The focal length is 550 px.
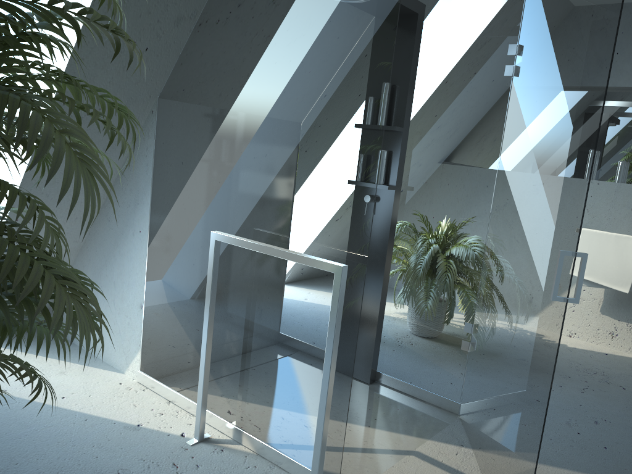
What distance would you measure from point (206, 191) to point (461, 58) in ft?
4.48

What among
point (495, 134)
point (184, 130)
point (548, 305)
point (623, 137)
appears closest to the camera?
point (548, 305)

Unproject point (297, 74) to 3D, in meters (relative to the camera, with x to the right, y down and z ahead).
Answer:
(-0.06, -0.58, 1.95)

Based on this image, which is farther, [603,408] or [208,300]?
[603,408]

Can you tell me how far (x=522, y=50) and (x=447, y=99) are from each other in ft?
1.37

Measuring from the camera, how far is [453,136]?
2.66 m

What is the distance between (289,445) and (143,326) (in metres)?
0.99

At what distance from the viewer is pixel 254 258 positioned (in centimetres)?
213

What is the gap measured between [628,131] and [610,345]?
1.60m

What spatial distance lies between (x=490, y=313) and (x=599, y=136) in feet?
8.37

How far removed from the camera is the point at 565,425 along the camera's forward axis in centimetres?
273

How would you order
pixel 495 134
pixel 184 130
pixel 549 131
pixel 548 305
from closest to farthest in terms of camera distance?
pixel 548 305, pixel 549 131, pixel 184 130, pixel 495 134

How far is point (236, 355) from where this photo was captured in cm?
222

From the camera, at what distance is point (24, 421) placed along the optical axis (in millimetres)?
2214

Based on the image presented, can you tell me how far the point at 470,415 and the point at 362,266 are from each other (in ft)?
3.68

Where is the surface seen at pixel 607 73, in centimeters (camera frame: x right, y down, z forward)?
(80, -45, 150)

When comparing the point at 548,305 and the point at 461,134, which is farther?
the point at 461,134

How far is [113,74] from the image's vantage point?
2.25 m

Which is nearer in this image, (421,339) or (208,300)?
(208,300)

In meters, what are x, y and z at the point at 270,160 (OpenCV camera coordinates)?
(-0.17, -0.29, 2.05)

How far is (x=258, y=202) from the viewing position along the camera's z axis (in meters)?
2.10

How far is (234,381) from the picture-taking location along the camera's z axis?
2238 millimetres

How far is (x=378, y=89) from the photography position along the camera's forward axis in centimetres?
174
